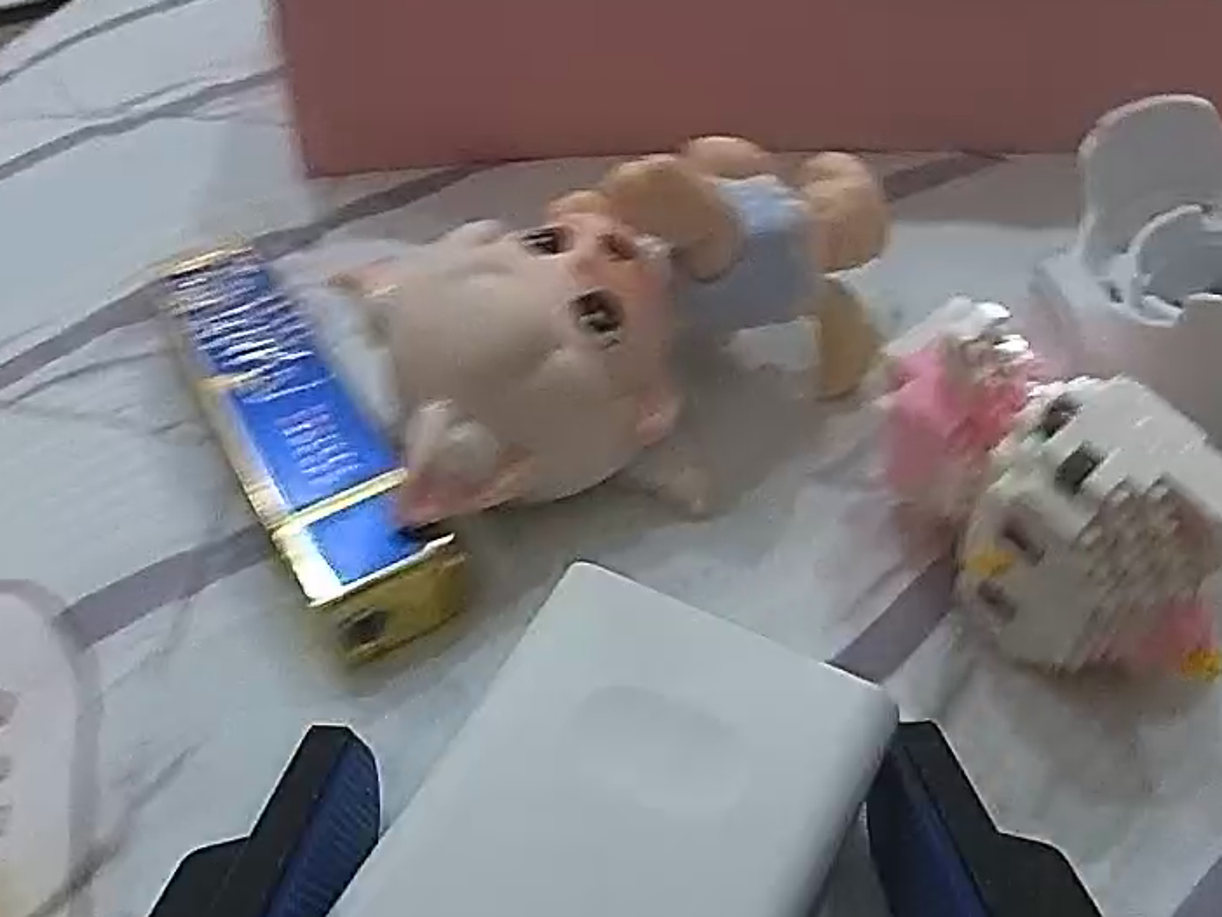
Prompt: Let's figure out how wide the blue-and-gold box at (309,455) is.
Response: 0.8 inches

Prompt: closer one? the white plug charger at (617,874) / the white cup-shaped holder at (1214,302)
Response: The white plug charger

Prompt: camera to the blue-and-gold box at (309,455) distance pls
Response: 5.4 inches

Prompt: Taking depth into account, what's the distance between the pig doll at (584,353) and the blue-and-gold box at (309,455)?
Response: 1.5 inches

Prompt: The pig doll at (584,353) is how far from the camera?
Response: 5.2 inches

